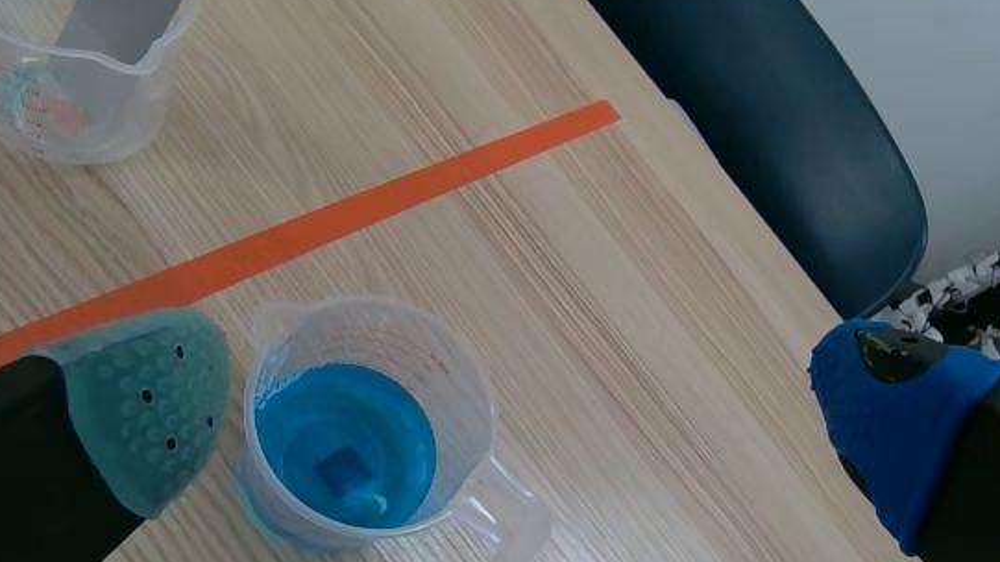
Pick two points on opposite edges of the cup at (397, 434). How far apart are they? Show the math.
Real size ≈ 9.1 cm
Opposite edges: (365, 544), (433, 318)
Size in pixels = √((433 − 365)² + (544 − 318)²) = 236 px
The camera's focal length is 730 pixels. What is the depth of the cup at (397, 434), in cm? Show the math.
Depth = focal length × real size / size in pixels = 730 × 9.1 / 236 = 28.1 cm
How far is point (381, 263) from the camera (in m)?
0.394
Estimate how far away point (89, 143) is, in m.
0.320
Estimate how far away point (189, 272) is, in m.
0.339
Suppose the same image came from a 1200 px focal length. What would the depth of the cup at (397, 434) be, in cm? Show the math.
Depth = focal length × real size / size in pixels = 1200 × 9.1 / 236 = 46.3 cm
